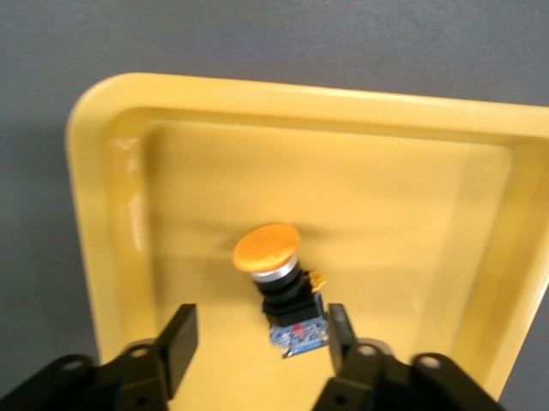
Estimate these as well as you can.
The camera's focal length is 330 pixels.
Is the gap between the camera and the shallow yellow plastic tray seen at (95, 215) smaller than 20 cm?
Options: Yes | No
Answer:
Yes
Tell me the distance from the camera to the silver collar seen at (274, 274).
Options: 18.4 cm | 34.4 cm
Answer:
18.4 cm
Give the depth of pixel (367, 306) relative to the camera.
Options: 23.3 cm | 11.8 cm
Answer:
23.3 cm
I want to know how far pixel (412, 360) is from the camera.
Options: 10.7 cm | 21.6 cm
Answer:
10.7 cm
